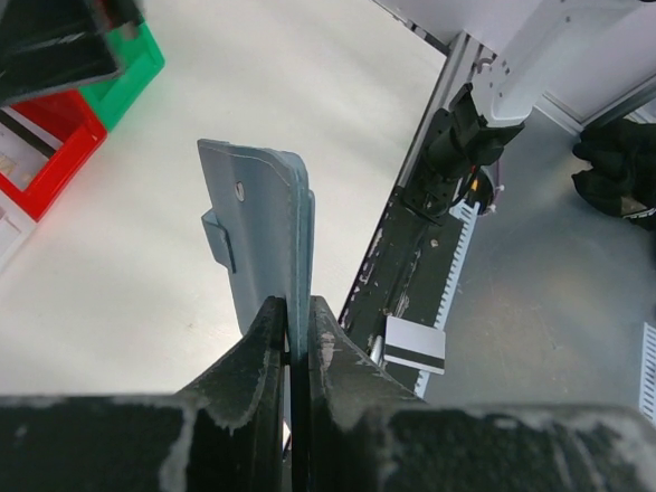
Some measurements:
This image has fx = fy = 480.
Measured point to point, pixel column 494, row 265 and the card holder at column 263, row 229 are 0.597 meters apart.
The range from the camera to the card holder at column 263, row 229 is 0.152 meters.
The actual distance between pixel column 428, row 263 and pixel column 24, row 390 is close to 0.474 meters.
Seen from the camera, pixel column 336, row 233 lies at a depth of 0.602 meters.
